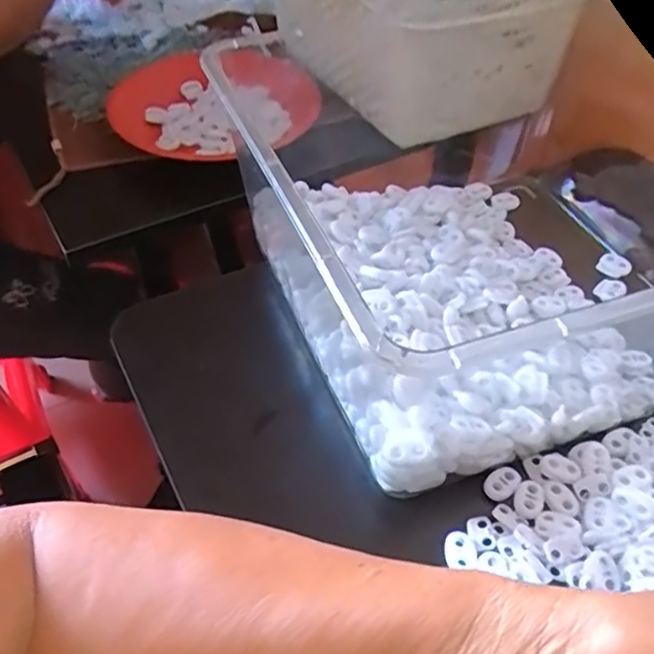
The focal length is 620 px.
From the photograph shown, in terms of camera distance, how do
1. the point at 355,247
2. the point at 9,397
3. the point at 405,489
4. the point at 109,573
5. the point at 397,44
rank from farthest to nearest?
1. the point at 9,397
2. the point at 397,44
3. the point at 355,247
4. the point at 405,489
5. the point at 109,573

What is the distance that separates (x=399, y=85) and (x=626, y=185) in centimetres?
21.6

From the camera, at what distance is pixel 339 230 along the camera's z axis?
46.0cm

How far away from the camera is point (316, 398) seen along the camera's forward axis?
0.394 meters

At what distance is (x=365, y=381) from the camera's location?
345 millimetres

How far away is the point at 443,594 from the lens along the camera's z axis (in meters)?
0.235

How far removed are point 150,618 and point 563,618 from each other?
0.517ft

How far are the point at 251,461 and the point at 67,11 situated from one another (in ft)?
2.500

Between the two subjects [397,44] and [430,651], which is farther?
[397,44]

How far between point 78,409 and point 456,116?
3.015ft

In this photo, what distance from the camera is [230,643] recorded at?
0.231m

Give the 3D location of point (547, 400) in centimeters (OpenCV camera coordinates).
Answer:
(12.4, 4.2, 35.4)

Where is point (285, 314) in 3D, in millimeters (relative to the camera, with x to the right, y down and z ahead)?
(-30, -8, 445)

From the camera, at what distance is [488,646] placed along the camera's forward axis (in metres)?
0.224

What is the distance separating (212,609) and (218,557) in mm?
22

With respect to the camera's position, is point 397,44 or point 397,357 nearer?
point 397,357

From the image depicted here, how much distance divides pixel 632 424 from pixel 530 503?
9.1 cm

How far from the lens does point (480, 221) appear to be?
0.498 meters

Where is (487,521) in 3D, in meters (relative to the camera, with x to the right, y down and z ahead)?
(0.086, 0.105, 0.329)

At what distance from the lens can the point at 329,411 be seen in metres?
0.388

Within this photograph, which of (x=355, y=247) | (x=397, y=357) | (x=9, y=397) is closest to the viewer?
(x=397, y=357)

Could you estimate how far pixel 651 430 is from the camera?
1.240 ft

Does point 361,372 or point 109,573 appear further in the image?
point 361,372
